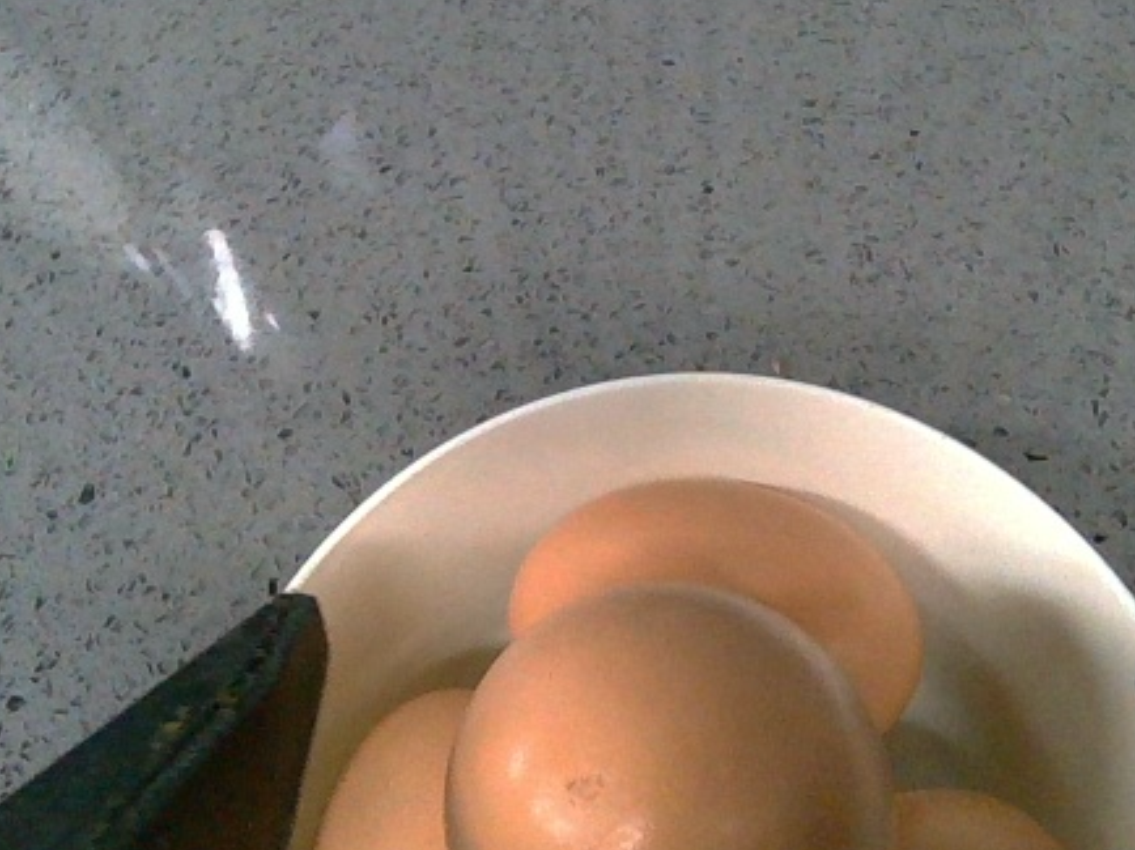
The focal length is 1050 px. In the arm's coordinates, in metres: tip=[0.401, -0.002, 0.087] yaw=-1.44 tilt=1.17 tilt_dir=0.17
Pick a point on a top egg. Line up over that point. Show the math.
Top egg: pixel (665, 809)
Going straight down, the gripper lands at: (716, 634)
Error right in the image ≈ -0.005 m
Error up in the image ≈ -0.020 m
Image right, in the arm's axes = (cos(yaw), sin(yaw)) = (cos(-1.44), sin(-1.44)) = (0.130, -0.991)
Image up, in the arm's axes = (-sin(yaw), cos(yaw)) = (0.991, 0.130)
Move = error right * image right + error up * image up = -0.005 * (0.130, -0.991) + (-0.020) * (0.991, 0.130) = (-0.020, 0.002) m
Target = tip + move = (0.401, -0.002) + (-0.020, 0.002) = (0.381, 0.000) m
Distance to move = sqrt((-0.020)^2 + 0.002^2) = 0.02010 m
Lined up before moving (within 0.02 m)? 0.02010 >= 0.02, so no
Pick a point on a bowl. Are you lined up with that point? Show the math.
Bowl: pixel (1005, 592)
Going straight down, the gripper lands at: (716, 634)
Error right in the image ≈ 0.037 m
Error up in the image ≈ 0.018 m
Image right, in the arm's axes = (cos(yaw), sin(yaw)) = (cos(-1.44), sin(-1.44)) = (0.130, -0.991)
Image up, in the arm's axes = (-sin(yaw), cos(yaw)) = (0.991, 0.130)
Move = error right * image right + error up * image up = 0.037 * (0.130, -0.991) + 0.018 * (0.991, 0.130) = (0.023, -0.034) m
Target = tip + move = (0.401, -0.002) + (0.023, -0.034) = (0.424, -0.036) m
Distance to move = sqrt(0.023^2 + (-0.034)^2) = 0.041 m
Lined up (within 0.02 m)? 0.041 >= 0.02, so no
